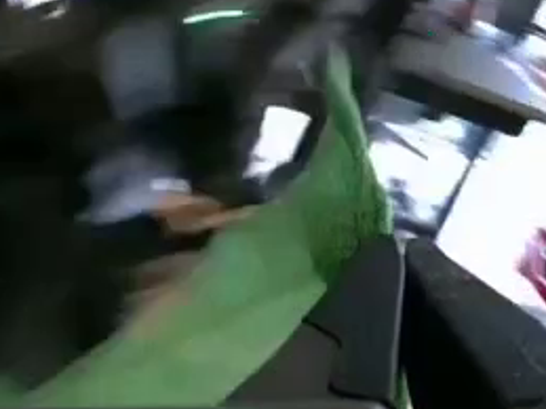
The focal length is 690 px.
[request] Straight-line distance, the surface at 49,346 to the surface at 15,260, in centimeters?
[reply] 2.7 cm
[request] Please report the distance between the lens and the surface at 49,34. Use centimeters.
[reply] 21.8 cm
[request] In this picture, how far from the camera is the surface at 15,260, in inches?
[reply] 8.2 in
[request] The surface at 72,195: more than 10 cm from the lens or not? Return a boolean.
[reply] True
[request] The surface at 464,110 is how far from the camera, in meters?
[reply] 1.062 m
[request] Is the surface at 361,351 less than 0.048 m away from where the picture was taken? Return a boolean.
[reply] False
